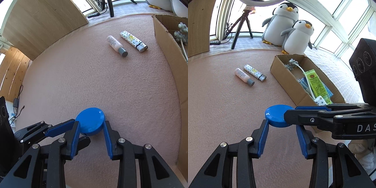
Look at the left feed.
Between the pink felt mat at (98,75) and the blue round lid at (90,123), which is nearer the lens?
The blue round lid
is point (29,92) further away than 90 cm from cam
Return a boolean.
False
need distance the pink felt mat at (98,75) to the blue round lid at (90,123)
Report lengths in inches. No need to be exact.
Approximately 4 in
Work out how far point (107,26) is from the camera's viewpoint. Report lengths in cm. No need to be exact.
Approximately 23 cm
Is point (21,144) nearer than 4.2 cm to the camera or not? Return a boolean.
False
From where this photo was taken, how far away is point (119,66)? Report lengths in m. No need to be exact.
Approximately 0.17 m
